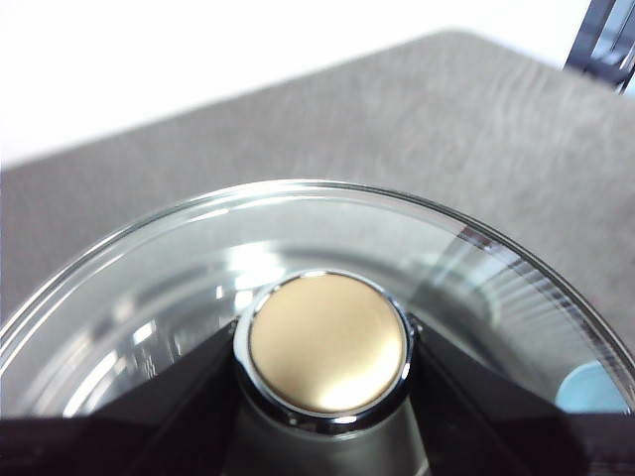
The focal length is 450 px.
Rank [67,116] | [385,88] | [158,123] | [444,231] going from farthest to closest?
1. [385,88]
2. [158,123]
3. [67,116]
4. [444,231]

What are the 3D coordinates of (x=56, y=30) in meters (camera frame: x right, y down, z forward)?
(-0.292, -0.227, 0.490)

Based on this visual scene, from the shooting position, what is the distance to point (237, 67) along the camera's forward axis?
666 mm

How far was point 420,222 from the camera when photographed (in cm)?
18.8

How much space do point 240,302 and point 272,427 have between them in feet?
0.268

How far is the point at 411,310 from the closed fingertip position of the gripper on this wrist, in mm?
60

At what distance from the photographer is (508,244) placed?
173 millimetres

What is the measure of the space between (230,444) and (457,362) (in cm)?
5.7

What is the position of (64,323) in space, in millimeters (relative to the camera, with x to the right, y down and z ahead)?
(-86, 28, 150)

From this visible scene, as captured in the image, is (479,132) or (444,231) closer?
(444,231)

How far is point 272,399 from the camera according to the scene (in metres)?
0.090

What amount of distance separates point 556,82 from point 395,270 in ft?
2.406

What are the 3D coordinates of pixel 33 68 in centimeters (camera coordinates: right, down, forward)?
(-32.1, -18.8, 49.8)

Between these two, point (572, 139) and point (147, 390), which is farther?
point (572, 139)

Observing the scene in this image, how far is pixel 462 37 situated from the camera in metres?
0.887

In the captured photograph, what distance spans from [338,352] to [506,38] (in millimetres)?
1204

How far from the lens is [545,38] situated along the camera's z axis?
1.222 m

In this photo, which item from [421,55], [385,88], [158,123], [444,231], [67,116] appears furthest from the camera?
[421,55]

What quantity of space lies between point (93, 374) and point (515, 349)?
0.144 meters

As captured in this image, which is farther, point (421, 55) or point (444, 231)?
point (421, 55)

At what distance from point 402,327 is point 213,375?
4.3 cm

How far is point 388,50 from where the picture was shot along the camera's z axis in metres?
0.828

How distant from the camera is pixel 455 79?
0.757m

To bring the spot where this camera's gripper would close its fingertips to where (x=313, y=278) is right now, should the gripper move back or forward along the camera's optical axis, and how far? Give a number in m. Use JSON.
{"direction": "back", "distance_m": 0.020}

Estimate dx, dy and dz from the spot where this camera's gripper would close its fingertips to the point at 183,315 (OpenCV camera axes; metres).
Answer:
(-0.052, 0.002, 0.033)

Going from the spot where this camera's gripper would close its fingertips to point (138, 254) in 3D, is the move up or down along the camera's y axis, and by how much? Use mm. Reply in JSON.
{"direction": "up", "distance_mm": 21}

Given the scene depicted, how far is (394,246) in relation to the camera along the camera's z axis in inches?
7.40
